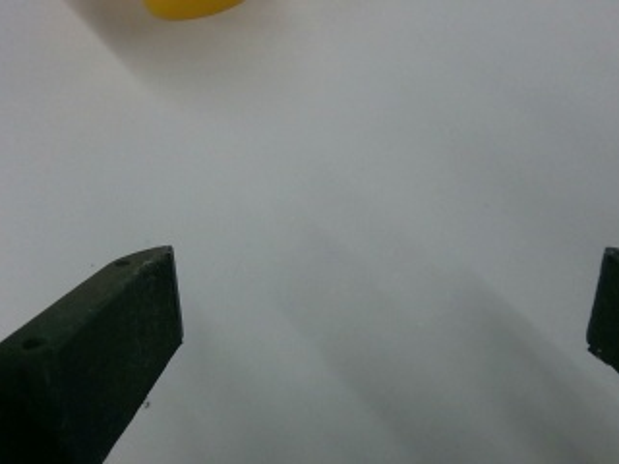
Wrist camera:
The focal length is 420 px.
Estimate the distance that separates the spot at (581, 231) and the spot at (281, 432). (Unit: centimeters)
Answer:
11.1 cm
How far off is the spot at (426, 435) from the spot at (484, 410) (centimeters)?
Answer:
1.8 cm
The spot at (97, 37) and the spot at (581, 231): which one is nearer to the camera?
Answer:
the spot at (581, 231)
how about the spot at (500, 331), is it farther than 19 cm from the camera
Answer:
nope
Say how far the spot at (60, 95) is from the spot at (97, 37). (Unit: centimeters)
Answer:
3.1 cm
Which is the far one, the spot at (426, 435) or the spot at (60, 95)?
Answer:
the spot at (60, 95)
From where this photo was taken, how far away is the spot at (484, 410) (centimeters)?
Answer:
11.3 cm
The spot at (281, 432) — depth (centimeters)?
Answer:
11.8 cm
